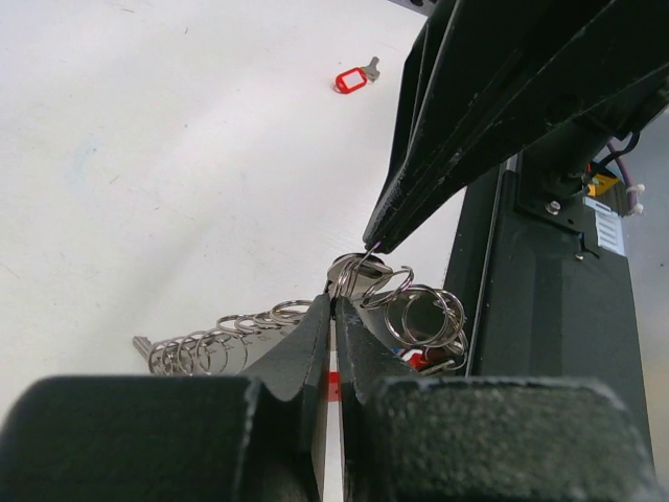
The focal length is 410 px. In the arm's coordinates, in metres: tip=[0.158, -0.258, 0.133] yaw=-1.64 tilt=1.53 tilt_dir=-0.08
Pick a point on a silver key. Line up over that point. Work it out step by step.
Silver key: at (370, 70)
Spot straight below the gripper: (289, 407)
Error right in the picture ≈ 0.067 m
Error up in the picture ≈ 0.389 m
Picture right, in the arm's axes = (cos(yaw), sin(yaw)) = (cos(-1.64), sin(-1.64)) = (-0.069, -0.998)
Picture up, in the arm's axes = (-sin(yaw), cos(yaw)) = (0.998, -0.069)
Move = error right * picture right + error up * picture up = 0.067 * (-0.069, -0.998) + 0.389 * (0.998, -0.069) = (0.384, -0.094) m
New position = tip + move = (0.158, -0.258) + (0.384, -0.094) = (0.542, -0.352) m
Length of the move = sqrt(0.384^2 + (-0.094)^2) = 0.395 m
Lined up to begin with (within 0.02 m)? 0.395 >= 0.02, so no
